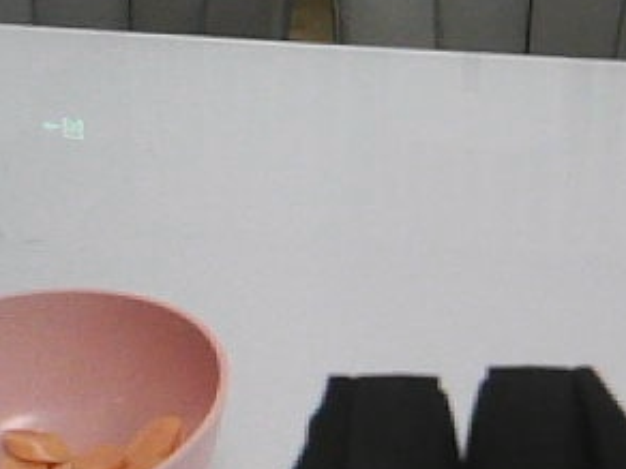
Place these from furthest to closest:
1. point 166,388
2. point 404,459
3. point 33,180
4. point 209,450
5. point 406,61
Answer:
point 406,61 > point 33,180 > point 166,388 > point 209,450 > point 404,459

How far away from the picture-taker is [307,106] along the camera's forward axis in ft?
2.536

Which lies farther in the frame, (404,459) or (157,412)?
(157,412)

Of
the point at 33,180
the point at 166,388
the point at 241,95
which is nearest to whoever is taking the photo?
the point at 166,388

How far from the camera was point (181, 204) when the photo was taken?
0.622m

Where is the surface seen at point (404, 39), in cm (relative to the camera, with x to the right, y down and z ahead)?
(10.6, -22.9, 122.4)

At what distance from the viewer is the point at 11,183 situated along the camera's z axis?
0.654m

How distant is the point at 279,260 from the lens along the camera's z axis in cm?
55.8

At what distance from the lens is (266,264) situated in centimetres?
55.4

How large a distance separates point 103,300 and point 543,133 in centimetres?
40.3

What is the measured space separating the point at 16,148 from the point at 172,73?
0.174 m

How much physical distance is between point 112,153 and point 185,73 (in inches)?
6.58

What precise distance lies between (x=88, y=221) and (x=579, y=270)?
0.886 ft

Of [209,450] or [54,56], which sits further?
[54,56]

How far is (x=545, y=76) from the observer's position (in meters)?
0.824

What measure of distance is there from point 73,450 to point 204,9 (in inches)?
38.86

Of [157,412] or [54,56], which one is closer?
[157,412]

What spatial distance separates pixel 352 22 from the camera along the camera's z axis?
1.192 metres

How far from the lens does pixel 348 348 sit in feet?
1.579

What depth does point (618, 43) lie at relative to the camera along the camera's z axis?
1.183 meters

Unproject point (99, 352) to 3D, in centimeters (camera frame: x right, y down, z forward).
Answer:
(-7.8, 4.3, 40.8)

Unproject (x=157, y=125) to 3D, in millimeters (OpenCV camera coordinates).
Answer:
(-106, -75, 738)

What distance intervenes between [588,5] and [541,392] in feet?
3.820
